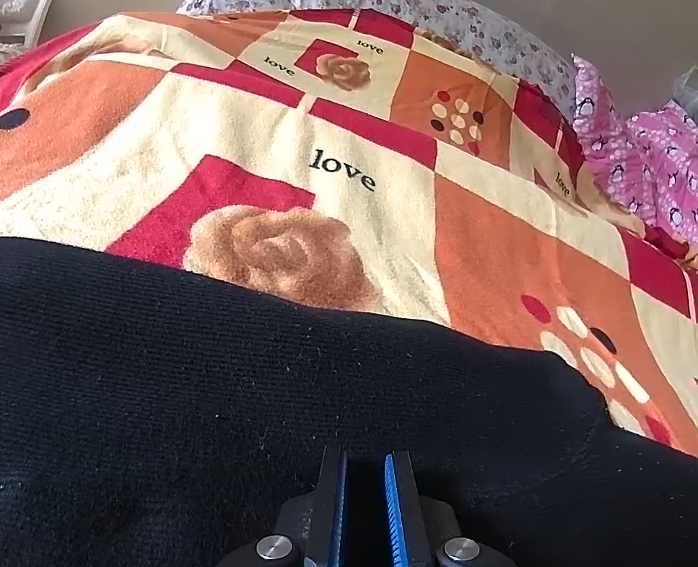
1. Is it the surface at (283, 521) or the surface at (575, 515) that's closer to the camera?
The surface at (283, 521).
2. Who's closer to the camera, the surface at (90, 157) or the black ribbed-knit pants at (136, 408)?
The black ribbed-knit pants at (136, 408).
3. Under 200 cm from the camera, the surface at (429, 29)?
Yes.
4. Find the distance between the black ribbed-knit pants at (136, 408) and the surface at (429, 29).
109.0 cm.
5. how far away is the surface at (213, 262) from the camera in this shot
20.7 cm.
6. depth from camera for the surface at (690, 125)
120.1 cm.
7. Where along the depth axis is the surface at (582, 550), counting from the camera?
11.2 cm.
